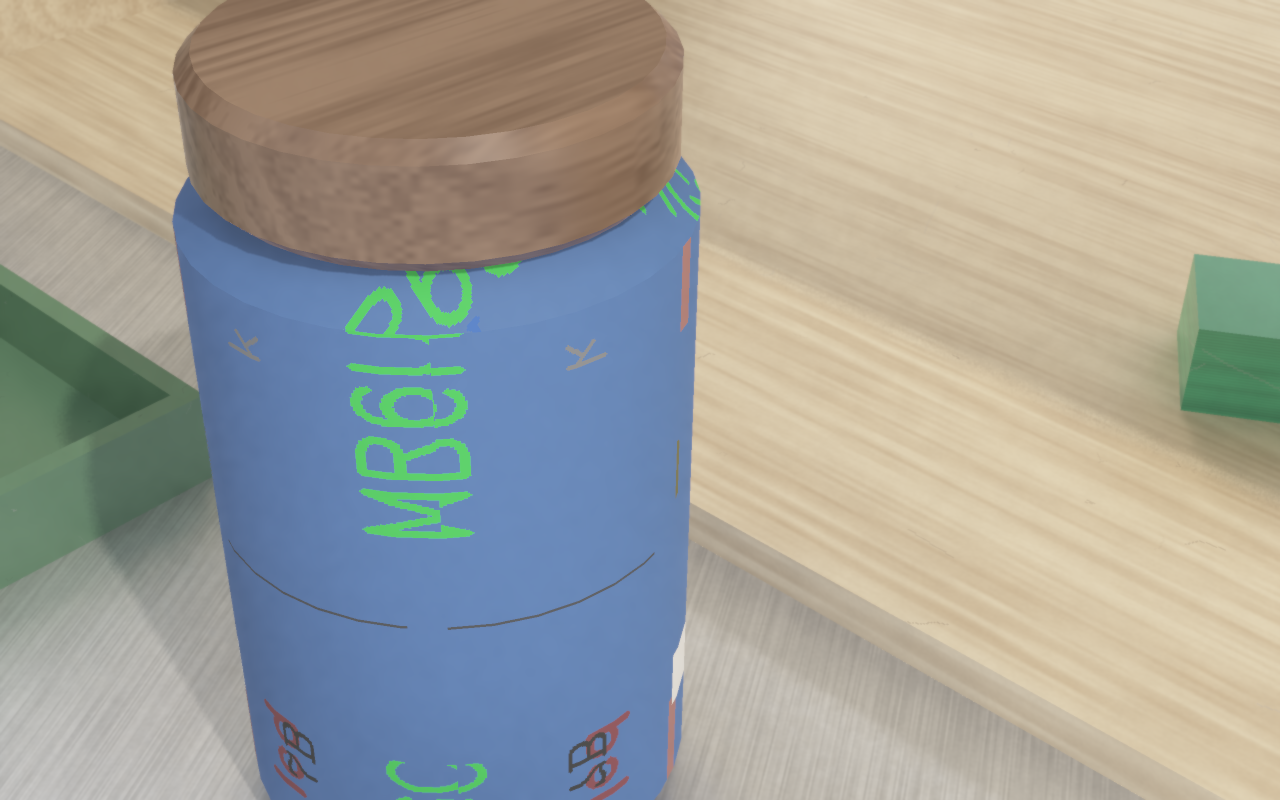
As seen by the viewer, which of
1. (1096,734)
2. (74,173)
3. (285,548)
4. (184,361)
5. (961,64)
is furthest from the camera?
(961,64)

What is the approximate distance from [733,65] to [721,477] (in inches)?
6.80

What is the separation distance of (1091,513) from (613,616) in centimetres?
11.2

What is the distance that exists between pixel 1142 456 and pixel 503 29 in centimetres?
15.9

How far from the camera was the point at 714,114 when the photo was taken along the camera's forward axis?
417 millimetres

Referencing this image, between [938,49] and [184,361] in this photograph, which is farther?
[938,49]

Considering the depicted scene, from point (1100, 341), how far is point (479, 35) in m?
0.180

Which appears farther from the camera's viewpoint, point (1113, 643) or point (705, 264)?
point (705, 264)

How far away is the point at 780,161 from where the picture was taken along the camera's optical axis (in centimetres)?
39.7

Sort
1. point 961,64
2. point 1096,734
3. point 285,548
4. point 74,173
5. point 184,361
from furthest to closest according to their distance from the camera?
point 961,64
point 74,173
point 184,361
point 1096,734
point 285,548

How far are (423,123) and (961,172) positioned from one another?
239mm

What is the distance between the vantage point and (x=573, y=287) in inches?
7.27

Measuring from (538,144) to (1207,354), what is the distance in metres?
0.175

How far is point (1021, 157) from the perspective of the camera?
40.0 cm

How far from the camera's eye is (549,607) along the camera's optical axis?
20.5 centimetres

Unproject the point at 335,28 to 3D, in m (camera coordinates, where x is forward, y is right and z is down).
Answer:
(0.195, -0.034, -0.041)

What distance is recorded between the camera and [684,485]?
0.219m

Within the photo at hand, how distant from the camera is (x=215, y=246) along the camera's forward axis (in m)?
0.190

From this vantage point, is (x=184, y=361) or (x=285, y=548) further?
(x=184, y=361)

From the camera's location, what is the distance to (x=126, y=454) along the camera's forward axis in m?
0.293

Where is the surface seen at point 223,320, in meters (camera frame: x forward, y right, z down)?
(0.189, -0.045, -0.009)

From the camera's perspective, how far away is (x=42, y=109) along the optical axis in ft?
1.360

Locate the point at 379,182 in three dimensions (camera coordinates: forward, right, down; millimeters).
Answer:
(173, -26, -21)
